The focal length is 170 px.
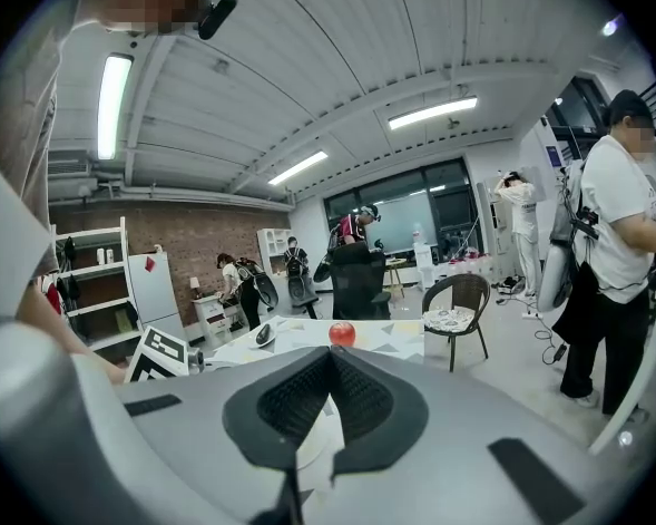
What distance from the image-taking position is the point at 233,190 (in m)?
3.014

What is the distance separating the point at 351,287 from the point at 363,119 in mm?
2470

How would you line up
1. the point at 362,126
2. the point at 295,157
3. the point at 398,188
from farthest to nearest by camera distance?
the point at 398,188 → the point at 295,157 → the point at 362,126

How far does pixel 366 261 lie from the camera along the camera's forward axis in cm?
131.9

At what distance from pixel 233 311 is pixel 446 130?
5373 millimetres

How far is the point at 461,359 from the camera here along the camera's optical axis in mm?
1056

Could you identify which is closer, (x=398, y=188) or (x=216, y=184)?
(x=216, y=184)

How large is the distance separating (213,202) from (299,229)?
7.715ft

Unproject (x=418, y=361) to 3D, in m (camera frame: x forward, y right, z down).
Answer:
(0.330, 0.209, 0.230)

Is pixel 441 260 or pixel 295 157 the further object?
pixel 441 260

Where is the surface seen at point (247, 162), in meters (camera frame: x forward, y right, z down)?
(2.580, -1.424, -1.783)

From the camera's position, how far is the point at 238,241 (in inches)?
134.55

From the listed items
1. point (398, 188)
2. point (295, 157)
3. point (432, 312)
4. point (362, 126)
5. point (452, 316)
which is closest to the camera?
point (452, 316)

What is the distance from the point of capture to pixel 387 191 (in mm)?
3751

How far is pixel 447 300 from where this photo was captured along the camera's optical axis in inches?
88.75

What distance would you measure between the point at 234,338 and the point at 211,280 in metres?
1.187

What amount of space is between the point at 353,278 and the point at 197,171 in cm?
318.9

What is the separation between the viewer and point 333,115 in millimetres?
1811

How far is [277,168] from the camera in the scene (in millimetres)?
3018

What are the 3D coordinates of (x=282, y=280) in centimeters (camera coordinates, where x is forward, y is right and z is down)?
(357.8, -99.2, 38.7)

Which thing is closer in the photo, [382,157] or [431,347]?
[431,347]

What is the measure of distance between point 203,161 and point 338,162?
254.6 cm

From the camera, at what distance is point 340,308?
4.687 ft
